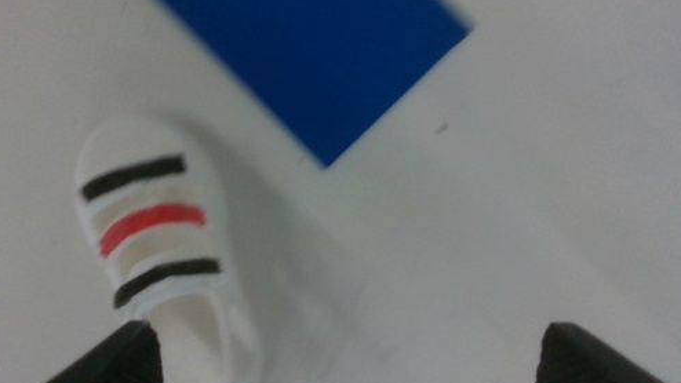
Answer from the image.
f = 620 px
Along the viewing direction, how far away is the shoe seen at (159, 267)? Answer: 21.5 cm
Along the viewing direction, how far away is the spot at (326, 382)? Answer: 27.5 cm
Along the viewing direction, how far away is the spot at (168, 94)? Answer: 26.7 cm
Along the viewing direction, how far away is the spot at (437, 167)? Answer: 28.5 cm
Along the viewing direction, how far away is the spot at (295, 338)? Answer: 27.3 cm
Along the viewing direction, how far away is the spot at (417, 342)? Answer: 28.1 cm
